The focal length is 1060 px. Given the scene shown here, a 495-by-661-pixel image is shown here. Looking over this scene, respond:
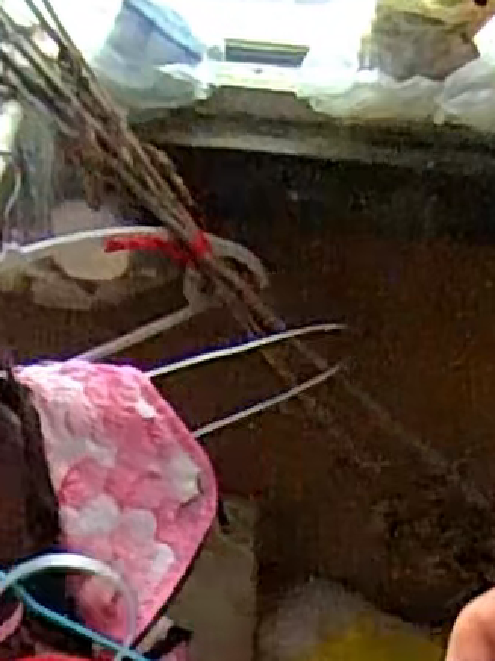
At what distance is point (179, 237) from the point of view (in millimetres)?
771

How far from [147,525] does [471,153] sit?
13.51 inches

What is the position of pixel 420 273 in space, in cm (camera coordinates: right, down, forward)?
(13.1, -4.3, 79.3)

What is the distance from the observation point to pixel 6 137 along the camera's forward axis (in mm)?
661

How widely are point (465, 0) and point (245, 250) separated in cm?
24.2

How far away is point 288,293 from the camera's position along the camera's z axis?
0.817m

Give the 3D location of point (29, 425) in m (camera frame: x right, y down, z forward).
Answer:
(-0.133, 0.059, 0.678)

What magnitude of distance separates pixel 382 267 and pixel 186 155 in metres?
0.166

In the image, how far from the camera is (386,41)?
696 millimetres

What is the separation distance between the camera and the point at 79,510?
69.8cm

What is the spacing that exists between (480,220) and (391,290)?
0.092 meters

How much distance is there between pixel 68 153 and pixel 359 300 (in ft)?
0.786

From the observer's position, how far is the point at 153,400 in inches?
27.79

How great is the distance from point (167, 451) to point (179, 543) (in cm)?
7.3

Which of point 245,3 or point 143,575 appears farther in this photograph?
point 245,3

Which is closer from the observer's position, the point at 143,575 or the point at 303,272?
the point at 143,575

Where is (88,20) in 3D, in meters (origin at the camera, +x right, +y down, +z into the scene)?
(-0.140, -0.279, 0.982)

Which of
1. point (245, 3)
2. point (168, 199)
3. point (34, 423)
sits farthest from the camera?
point (245, 3)

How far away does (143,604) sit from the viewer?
72.1cm

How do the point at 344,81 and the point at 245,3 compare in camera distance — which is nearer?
the point at 344,81

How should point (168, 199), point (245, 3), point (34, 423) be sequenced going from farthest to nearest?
point (245, 3) → point (168, 199) → point (34, 423)

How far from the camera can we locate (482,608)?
15.14 inches

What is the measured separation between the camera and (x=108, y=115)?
711mm
